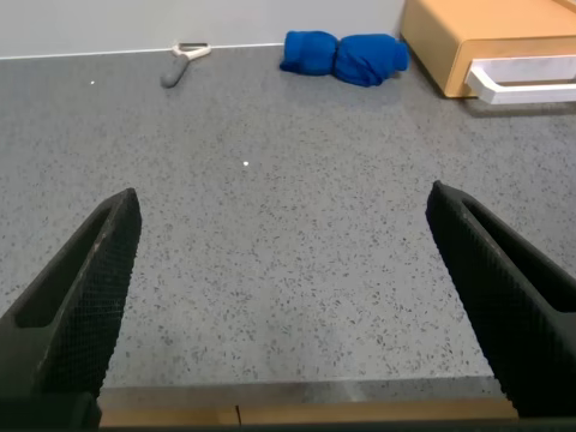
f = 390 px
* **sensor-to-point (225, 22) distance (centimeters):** 61
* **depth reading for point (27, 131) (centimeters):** 45
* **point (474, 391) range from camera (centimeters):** 27
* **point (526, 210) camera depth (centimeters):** 38
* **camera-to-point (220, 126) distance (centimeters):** 47
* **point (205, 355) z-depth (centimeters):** 26
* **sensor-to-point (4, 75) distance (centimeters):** 56
